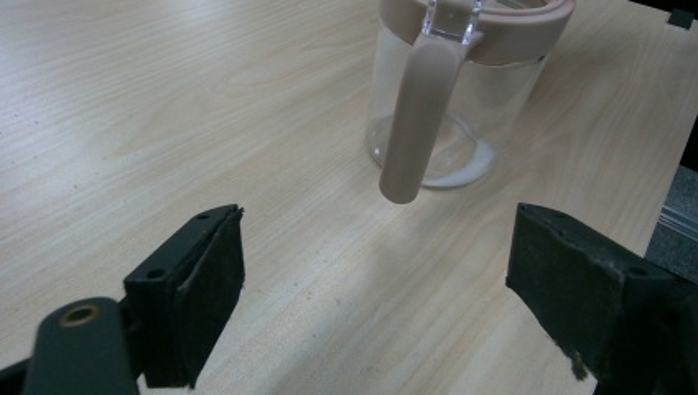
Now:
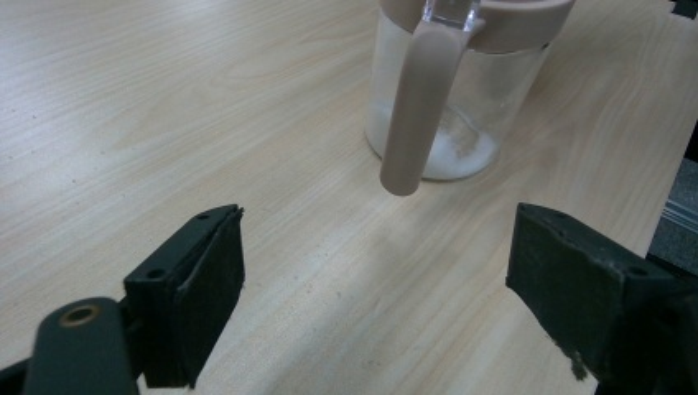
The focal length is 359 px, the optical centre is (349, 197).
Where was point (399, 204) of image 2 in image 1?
[398, 212]
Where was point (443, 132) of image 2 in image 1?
[442, 140]
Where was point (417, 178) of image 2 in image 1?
[416, 185]
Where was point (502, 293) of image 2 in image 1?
[500, 301]
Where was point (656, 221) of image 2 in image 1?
[652, 227]
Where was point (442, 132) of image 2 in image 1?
[441, 140]
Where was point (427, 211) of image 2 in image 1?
[425, 218]
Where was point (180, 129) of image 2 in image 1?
[181, 135]
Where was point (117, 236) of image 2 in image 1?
[119, 241]
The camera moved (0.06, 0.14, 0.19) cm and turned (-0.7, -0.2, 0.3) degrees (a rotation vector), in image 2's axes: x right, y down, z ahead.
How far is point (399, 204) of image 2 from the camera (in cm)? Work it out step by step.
In image 1: (398, 212)
Lens distortion: small
Without the rotation = (398, 212) rotated by (0.7, 0.2, -0.3) degrees = (399, 207)
Parallax in y = 207 − 204 = 3 px, too small to triangulate
Depth by eye ≈ 18.4 cm
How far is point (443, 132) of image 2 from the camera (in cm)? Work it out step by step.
In image 1: (442, 140)
Lens distortion: small
Without the rotation = (442, 140) rotated by (0.7, 0.2, -0.3) degrees = (443, 135)
Parallax in y = 135 − 132 = 3 px, too small to triangulate
Depth by eye ≈ 17.0 cm
